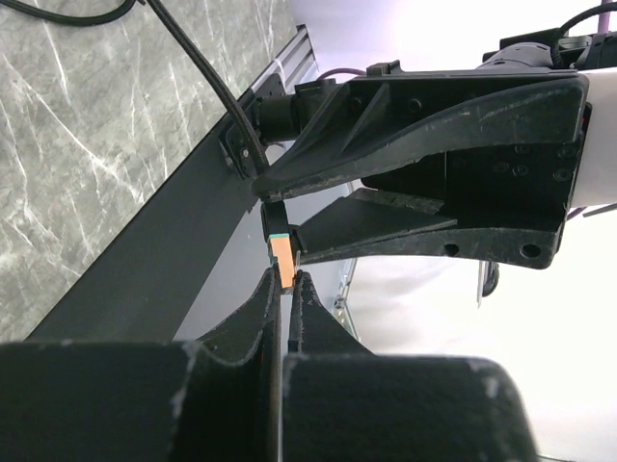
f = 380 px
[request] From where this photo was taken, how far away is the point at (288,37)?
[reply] About 65.5 cm.
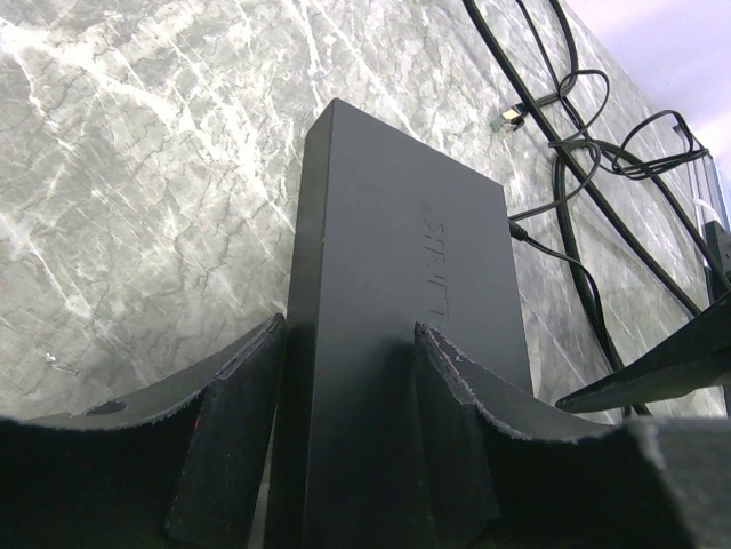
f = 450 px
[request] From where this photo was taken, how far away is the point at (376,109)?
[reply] About 23.3 cm.
